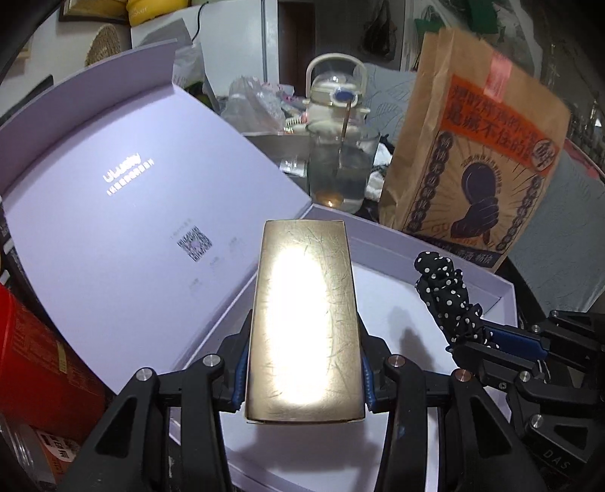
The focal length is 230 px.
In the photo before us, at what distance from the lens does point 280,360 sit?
0.08 meters

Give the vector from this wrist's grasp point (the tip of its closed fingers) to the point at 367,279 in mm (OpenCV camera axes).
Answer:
(66, -11, 96)

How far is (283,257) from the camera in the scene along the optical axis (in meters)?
0.11

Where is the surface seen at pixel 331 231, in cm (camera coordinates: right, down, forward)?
(1.6, -1.3, 12.0)

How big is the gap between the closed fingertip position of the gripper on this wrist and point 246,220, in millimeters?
86

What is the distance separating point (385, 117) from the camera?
0.53 meters

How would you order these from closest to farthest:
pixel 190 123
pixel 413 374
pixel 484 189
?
1. pixel 413 374
2. pixel 484 189
3. pixel 190 123

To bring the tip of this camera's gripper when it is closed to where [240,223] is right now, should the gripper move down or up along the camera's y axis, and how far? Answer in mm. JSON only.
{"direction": "up", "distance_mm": 59}

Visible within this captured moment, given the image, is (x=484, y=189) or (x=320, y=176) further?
(x=320, y=176)

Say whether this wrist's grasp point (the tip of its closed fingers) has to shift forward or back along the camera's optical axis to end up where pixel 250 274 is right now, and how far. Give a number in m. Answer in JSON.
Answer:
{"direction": "forward", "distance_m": 0.032}

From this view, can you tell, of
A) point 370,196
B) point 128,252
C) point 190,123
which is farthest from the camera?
point 370,196

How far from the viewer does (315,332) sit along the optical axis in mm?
88

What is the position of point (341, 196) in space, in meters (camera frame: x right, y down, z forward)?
(0.050, -0.075, 0.282)

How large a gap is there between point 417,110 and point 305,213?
0.14 metres

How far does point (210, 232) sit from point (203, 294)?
0.144 ft

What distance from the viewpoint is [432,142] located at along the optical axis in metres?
0.14

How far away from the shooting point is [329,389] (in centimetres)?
7.4

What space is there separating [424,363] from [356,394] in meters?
0.14

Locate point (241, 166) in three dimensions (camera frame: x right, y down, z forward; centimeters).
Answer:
(-5.2, -7.7, 18.5)

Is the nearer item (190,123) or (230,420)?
(230,420)

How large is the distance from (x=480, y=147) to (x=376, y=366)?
175 millimetres

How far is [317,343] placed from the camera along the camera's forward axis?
0.09 metres

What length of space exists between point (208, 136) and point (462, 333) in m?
0.25

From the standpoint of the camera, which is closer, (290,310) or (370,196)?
(290,310)

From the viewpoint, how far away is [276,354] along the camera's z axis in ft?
0.27

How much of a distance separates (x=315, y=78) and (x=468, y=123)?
261mm

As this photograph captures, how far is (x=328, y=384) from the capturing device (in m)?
0.08
